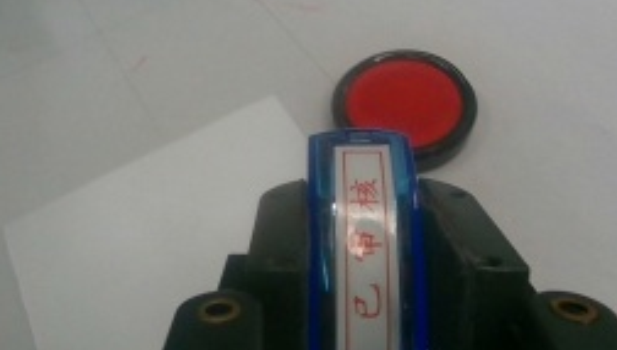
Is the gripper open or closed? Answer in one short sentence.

The gripper is closed around a blue object.

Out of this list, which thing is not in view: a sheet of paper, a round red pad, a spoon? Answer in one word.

Spoon

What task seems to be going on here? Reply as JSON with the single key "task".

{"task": "stamping a sheet of paper using an ink pad"}

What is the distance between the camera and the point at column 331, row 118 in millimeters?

Depth: 272 mm.

